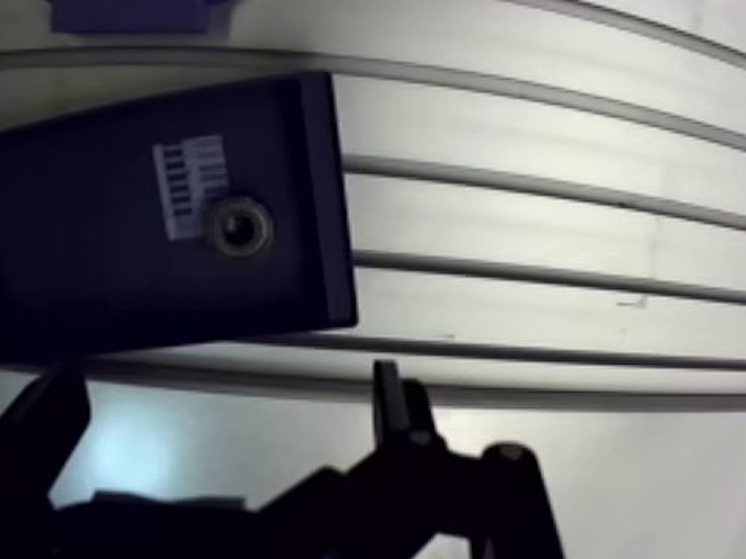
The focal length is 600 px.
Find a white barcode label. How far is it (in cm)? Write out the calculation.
Location: (191, 158)
Endpoints: (186, 140), (202, 233)
Size in pixels = √((202 - 186)² + (233 - 140)²) = 94 px
Physical size ≈ 4.8 cm
Depth = focal length × physical size / size in pixels = 600 × 4.8 / 94 = 30.6 cm
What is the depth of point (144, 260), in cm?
30.8
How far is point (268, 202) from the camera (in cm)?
29.8
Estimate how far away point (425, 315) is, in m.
0.332
